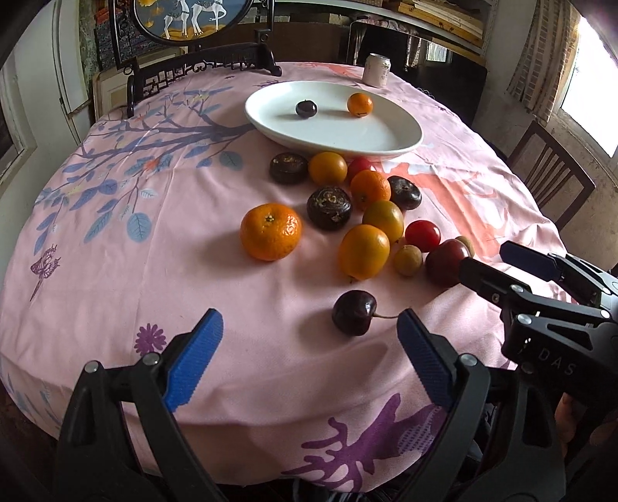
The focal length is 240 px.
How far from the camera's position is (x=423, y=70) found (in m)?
1.714

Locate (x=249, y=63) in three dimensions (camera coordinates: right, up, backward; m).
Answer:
(-0.160, 0.486, -0.485)

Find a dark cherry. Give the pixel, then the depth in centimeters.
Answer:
(305, 108), 30.1 centimeters

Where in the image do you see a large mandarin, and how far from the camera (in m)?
(270, 230), 0.159 m

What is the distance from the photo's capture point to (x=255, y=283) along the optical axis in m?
0.166

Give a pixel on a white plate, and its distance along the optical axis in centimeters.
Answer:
(386,133), 31.6 centimeters

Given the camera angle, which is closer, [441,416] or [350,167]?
[441,416]

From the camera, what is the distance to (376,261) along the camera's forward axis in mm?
161

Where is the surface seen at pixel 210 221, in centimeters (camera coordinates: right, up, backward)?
(-8.6, 2.1, -19.6)

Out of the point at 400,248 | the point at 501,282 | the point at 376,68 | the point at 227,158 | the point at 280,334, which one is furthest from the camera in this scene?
the point at 376,68

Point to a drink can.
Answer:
(377, 69)

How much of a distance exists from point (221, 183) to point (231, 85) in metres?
0.350

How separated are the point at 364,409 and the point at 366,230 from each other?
0.117m

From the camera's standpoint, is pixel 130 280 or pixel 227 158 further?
pixel 227 158

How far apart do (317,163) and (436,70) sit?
7.741 feet

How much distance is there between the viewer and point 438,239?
0.184 meters

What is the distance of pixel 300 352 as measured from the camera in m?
0.138

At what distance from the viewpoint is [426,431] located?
0.334 ft

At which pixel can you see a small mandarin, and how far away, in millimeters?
[360,104], 311 millimeters

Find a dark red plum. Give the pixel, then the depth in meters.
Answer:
(443,262), 0.161 meters

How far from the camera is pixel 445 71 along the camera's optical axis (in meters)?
1.380

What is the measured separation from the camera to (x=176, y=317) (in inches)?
5.59

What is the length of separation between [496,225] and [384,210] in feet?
0.611
